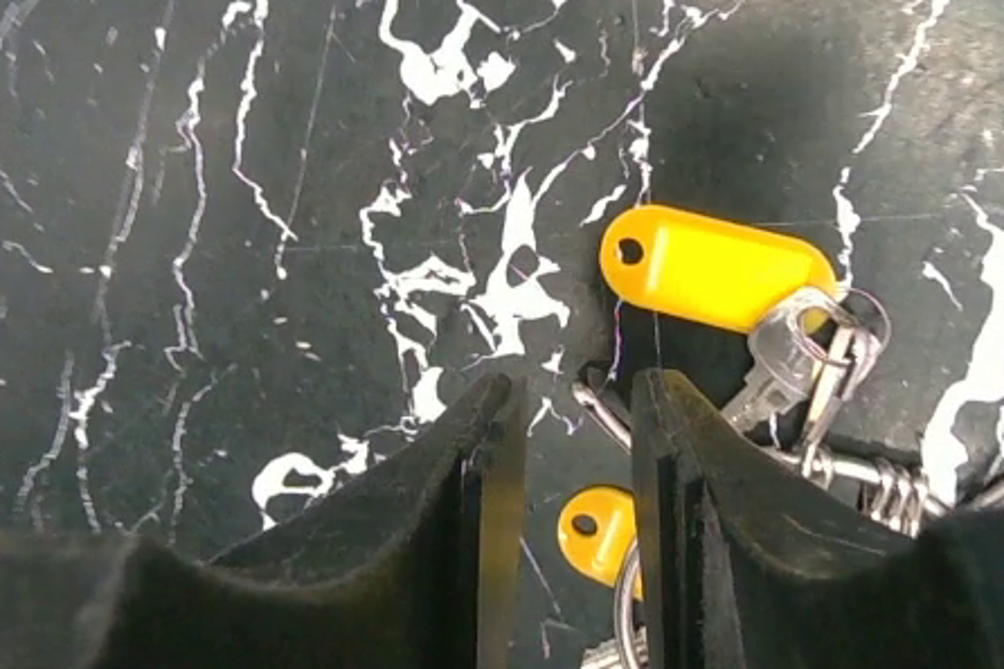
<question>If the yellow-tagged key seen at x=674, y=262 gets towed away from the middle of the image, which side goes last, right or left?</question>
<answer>Left.</answer>
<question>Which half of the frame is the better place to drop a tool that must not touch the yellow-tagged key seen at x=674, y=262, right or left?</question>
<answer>Left.</answer>
